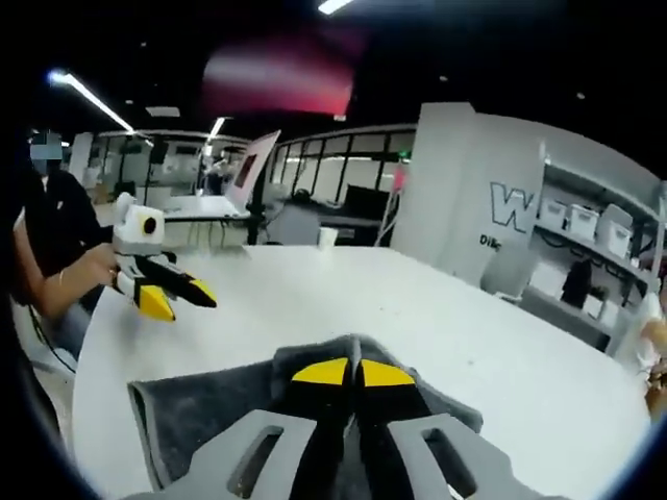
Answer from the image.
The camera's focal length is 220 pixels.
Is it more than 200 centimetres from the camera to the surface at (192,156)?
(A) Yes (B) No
(A) Yes
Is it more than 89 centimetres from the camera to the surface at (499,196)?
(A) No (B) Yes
(B) Yes
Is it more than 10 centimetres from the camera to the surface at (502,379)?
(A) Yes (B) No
(A) Yes
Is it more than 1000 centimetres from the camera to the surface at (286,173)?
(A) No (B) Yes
(A) No
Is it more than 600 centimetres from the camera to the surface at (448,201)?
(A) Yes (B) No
(B) No
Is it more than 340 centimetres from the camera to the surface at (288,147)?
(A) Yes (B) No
(A) Yes
